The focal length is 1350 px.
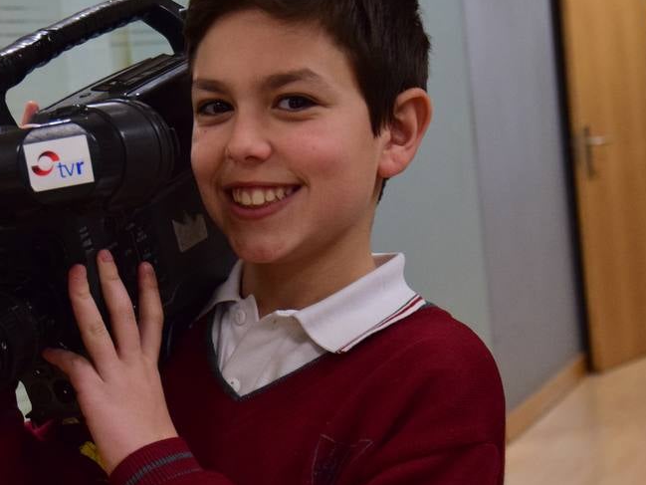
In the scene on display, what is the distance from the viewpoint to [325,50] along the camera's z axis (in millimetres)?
923

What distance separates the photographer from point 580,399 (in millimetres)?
4779

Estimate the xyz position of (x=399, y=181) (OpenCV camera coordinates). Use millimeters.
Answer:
(181, -144, 3230)

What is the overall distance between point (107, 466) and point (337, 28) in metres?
0.33

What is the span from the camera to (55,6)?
2.17 m

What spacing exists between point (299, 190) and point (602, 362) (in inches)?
172

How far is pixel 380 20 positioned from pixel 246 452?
0.32 metres

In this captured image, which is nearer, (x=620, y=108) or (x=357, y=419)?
(x=357, y=419)

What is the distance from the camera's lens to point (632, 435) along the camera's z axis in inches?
167

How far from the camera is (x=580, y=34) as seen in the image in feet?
16.6

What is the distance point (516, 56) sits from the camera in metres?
4.60

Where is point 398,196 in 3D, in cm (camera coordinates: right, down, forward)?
(18, -11, 324)

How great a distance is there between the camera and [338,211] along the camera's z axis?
0.95 meters

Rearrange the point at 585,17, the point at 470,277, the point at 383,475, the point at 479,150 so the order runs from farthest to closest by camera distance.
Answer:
the point at 585,17 → the point at 479,150 → the point at 470,277 → the point at 383,475

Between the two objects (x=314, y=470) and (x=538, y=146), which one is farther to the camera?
(x=538, y=146)

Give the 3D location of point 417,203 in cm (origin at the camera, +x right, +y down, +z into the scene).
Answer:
(23, -9, 331)

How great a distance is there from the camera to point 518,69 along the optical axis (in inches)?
182

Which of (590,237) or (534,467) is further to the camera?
(590,237)

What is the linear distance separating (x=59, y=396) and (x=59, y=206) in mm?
152

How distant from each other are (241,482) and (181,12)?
0.43 meters

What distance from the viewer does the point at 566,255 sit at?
5108 mm

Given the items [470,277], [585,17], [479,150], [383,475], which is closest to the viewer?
[383,475]

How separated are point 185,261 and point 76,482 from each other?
0.19 metres
